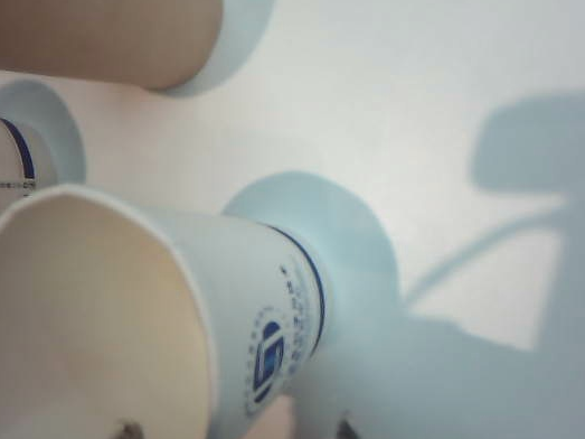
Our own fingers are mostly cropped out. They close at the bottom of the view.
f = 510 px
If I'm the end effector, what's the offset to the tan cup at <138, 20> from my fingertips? Left 34 millimeters; up 56 millimeters; forward 85 millimeters.
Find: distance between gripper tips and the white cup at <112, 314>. ~65 millimeters.
